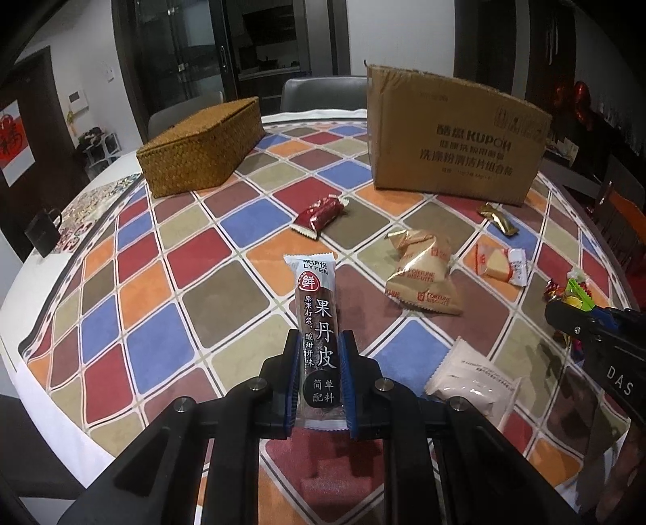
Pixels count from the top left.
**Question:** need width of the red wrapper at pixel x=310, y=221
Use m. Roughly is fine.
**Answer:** Around 0.03 m.

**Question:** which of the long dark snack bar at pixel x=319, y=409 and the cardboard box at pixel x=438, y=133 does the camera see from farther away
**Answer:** The cardboard box.

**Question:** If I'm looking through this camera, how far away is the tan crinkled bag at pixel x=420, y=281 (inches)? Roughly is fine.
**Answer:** Around 7 in.

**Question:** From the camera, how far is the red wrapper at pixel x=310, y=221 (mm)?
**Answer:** Around 240 mm.

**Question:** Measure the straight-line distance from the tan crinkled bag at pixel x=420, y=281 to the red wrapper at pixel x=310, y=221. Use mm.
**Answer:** Around 122 mm.

